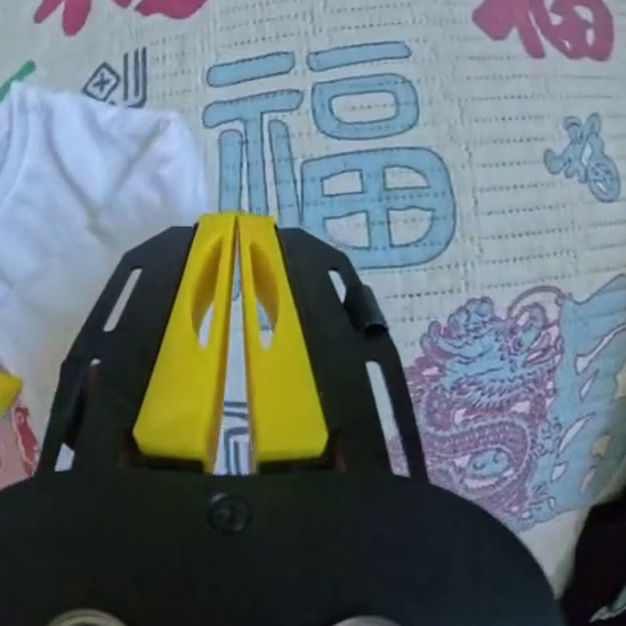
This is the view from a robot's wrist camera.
Of the point at (x=538, y=0) and the point at (x=1, y=344), the camera is closer to the point at (x=538, y=0).
The camera is separated from the point at (x=357, y=83) by 18.2 cm.
Along the camera's viewing axis, the point at (x=252, y=44) is 18.0 cm out.
The image puts the point at (x=204, y=188) at a depth of 19.5 cm.
The distance from the point at (x=357, y=83) to the point at (x=252, y=44) is 6.8 cm.
The depth of the point at (x=68, y=248) is 20.5 cm.
